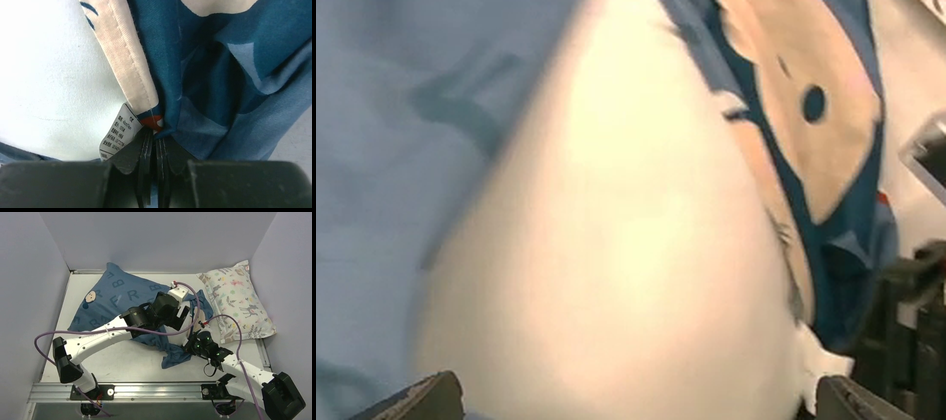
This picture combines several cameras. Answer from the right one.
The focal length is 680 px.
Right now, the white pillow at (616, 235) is 12.5 centimeters from the gripper tips.
